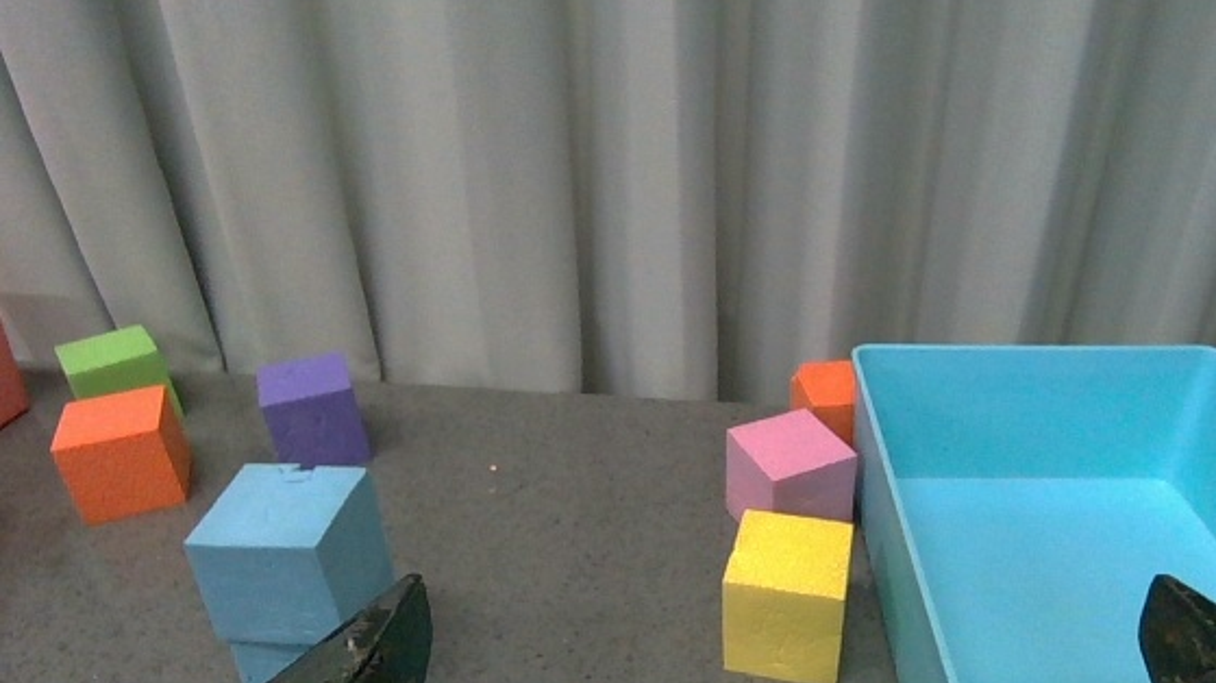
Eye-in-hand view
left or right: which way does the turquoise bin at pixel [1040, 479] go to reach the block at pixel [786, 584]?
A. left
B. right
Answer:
A.
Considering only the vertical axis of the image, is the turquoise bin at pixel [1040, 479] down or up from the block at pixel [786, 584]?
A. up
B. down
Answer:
A.
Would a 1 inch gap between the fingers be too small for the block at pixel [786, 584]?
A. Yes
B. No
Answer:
A.
